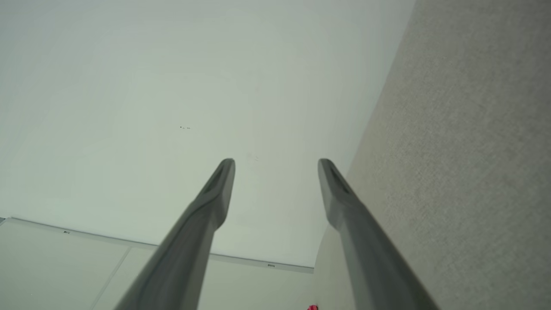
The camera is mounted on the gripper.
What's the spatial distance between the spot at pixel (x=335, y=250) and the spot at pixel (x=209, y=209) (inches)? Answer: 18.8 in
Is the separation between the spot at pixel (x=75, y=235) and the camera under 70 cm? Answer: No
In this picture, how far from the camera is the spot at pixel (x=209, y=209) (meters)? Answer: 0.079 m
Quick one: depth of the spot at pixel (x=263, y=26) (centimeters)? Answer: 51.5 cm
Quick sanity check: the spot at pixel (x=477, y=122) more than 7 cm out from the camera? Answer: Yes
